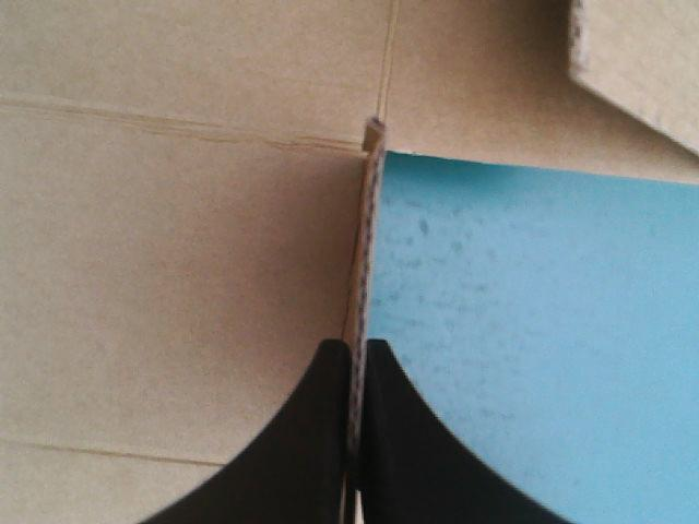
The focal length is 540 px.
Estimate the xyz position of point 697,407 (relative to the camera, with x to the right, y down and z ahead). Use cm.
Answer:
(15.3, 7.5, 23.9)

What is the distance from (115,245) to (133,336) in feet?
0.108

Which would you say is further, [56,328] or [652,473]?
[652,473]

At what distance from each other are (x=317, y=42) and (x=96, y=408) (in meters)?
0.151

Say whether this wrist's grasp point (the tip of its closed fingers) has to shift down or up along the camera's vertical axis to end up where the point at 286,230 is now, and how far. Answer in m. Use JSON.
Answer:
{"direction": "up", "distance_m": 0.034}

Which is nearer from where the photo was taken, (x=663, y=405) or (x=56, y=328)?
(x=56, y=328)

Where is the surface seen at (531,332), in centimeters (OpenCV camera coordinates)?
(7.5, 3.9, 22.1)

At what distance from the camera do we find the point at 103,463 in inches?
7.51

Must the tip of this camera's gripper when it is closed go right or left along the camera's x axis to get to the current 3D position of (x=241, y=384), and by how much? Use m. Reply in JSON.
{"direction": "left", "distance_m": 0.040}

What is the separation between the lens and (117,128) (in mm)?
187

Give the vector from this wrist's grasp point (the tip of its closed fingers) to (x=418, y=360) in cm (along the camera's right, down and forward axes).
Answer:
(2.7, 1.7, 9.1)

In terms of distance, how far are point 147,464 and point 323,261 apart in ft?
0.311

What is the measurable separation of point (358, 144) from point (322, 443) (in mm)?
135

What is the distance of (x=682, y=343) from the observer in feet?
0.774

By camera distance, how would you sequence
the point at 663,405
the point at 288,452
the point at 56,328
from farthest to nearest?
the point at 663,405
the point at 56,328
the point at 288,452

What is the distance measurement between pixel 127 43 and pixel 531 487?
9.08 inches

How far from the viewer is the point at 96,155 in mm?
186

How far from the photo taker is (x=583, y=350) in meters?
0.226

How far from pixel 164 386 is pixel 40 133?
0.096 m

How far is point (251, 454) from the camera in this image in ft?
0.245

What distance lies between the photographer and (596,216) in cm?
22.5

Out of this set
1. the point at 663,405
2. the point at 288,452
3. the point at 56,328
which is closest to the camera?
the point at 288,452

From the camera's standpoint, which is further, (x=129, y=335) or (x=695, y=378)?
(x=695, y=378)

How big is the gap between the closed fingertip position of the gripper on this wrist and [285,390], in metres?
0.082

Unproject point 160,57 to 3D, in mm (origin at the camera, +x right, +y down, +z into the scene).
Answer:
(-65, -62, 188)

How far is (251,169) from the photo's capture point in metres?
0.194

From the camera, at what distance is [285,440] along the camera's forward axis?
0.258 ft
